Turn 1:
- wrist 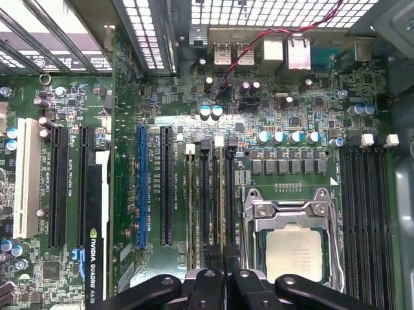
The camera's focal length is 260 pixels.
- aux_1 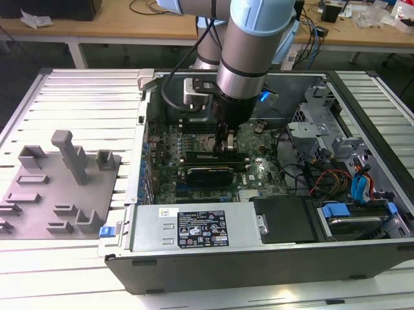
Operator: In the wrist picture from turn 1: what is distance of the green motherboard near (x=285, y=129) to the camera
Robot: 20.6 cm.
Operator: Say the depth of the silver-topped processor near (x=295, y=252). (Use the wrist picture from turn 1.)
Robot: 19.2 cm.
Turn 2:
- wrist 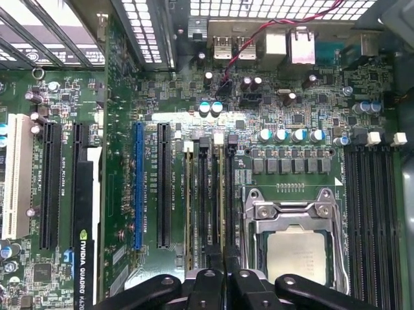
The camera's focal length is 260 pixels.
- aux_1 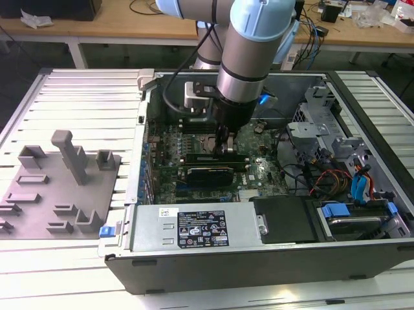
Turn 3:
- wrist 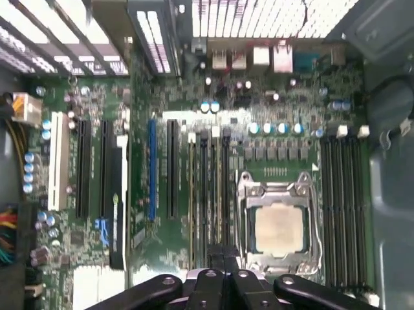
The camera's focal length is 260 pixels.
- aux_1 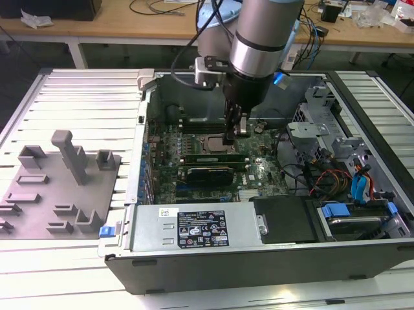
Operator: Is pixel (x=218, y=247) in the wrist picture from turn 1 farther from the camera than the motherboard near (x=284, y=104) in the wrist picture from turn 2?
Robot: No.
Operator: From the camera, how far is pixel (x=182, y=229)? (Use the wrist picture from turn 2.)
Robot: 18.7 cm.
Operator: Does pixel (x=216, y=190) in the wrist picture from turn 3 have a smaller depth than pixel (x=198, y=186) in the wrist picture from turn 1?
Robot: No.
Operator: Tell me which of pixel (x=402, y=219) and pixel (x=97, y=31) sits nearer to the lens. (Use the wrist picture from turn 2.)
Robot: Pixel (x=97, y=31).
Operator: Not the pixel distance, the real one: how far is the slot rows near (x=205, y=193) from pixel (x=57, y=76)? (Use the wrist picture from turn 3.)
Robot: 17.8 cm.
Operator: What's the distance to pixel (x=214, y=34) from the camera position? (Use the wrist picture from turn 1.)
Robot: 17.8 cm.
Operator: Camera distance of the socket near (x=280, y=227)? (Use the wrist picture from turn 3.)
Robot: 22.7 cm.
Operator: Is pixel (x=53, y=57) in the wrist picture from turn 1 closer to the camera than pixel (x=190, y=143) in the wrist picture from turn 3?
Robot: Yes.
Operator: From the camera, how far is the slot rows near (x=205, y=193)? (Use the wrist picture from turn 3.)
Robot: 23.4 cm.
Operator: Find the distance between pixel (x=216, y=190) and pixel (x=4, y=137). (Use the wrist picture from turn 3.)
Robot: 18.9 cm.
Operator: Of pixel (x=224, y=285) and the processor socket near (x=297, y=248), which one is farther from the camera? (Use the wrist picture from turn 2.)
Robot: The processor socket near (x=297, y=248).
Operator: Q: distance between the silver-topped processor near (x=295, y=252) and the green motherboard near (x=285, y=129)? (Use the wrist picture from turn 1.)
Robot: 9.6 cm.
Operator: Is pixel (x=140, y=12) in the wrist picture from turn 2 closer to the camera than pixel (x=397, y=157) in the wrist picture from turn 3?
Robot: Yes.
